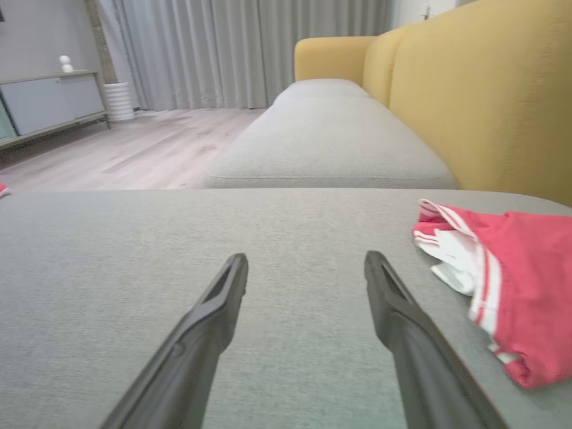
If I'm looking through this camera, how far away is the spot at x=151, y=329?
205 mm.
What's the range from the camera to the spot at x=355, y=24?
3217 mm.
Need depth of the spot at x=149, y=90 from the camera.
3758 mm.
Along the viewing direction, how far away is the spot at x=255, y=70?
3525 mm.
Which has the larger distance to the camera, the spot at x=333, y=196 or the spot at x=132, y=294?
The spot at x=333, y=196.
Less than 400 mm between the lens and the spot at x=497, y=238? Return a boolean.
True
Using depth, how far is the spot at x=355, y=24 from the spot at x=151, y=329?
3765 mm.
